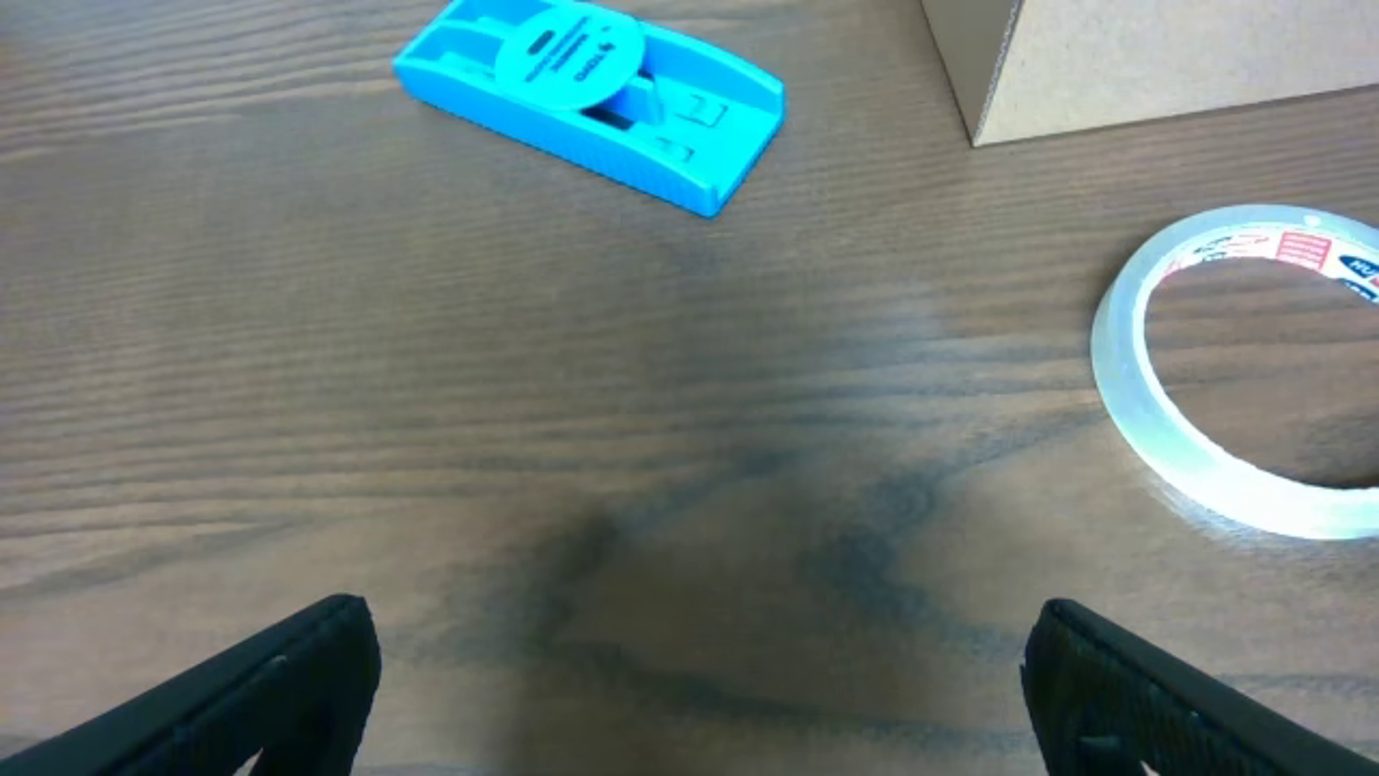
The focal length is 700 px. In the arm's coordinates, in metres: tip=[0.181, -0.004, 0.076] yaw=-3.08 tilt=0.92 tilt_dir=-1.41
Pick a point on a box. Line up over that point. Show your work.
Box: pixel (1065, 65)
Going straight down, the gripper lands at: (733, 681)
Error right in the image ≈ 0.107 m
Error up in the image ≈ 0.171 m
Image right, in the arm's axes = (cos(yaw), sin(yaw)) = (cos(-3.08), sin(-3.08)) = (-0.998, -0.062)
Image up, in the arm's axes = (-sin(yaw), cos(yaw)) = (0.062, -0.998)
Move = error right · image right + error up · image up = 0.107 · (-0.998, -0.062) + 0.171 · (0.062, -0.998) = (-0.096, -0.177) m
New position = tip + move = (0.181, -0.004) + (-0.096, -0.177) = (0.085, -0.181) m
Distance to move = √((-0.096)² + (-0.177)²) = 0.201 m
Lined up to begin with (within 0.02 m)? 0.201 ≥ 0.02, so no
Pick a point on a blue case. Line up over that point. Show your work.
Blue case: pixel (572, 76)
Going straight down, the gripper lands at: (733, 681)
Error right in the image ≈ -0.049 m
Error up in the image ≈ 0.186 m
Image right, in the arm's axes = (cos(yaw), sin(yaw)) = (cos(-3.08), sin(-3.08)) = (-0.998, -0.062)
Image up, in the arm's axes = (-sin(yaw), cos(yaw)) = (0.062, -0.998)
Move = error right · image right + error up · image up = -0.049 · (-0.998, -0.062) + 0.186 · (0.062, -0.998) = (0.060, -0.183) m
New position = tip + move = (0.181, -0.004) + (0.060, -0.183) = (0.241, -0.187) m
Distance to move = √(0.060² + (-0.183)²) = 0.193 m
Lined up to begin with (within 0.02 m)? 0.193 ≥ 0.02, so no
